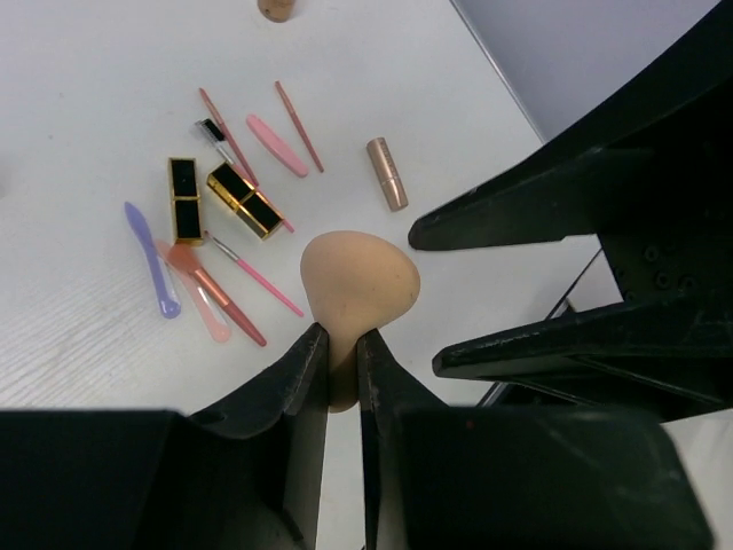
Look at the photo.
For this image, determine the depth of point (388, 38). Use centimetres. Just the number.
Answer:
53.5
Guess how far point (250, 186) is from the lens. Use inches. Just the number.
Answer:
16.0
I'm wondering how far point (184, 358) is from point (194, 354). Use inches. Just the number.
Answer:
0.3
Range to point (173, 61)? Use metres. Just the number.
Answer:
0.417
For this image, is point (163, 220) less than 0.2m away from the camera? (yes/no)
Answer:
No.
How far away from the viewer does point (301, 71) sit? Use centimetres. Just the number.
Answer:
47.5
